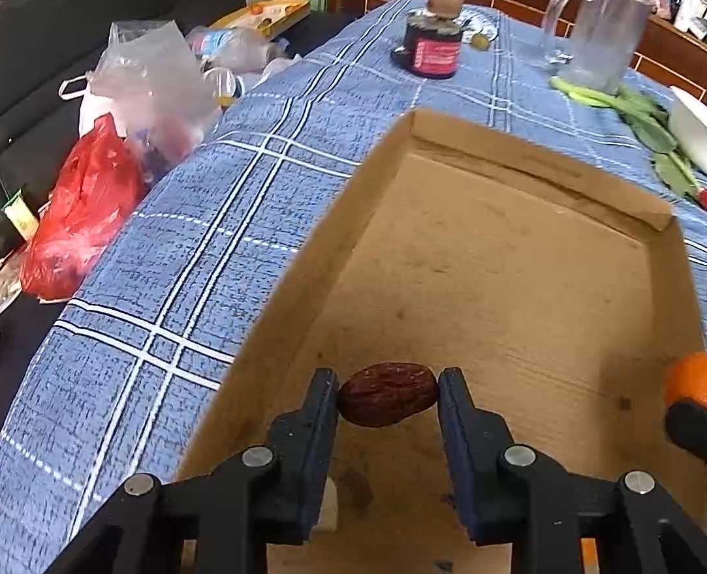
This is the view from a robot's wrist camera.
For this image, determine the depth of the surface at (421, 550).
134 mm
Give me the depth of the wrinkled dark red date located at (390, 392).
116 mm
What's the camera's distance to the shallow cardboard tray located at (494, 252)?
223 mm
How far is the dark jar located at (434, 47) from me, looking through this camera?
325 mm
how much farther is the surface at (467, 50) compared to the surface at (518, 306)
203 mm
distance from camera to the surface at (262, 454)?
81 mm
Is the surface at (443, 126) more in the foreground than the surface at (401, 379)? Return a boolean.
False
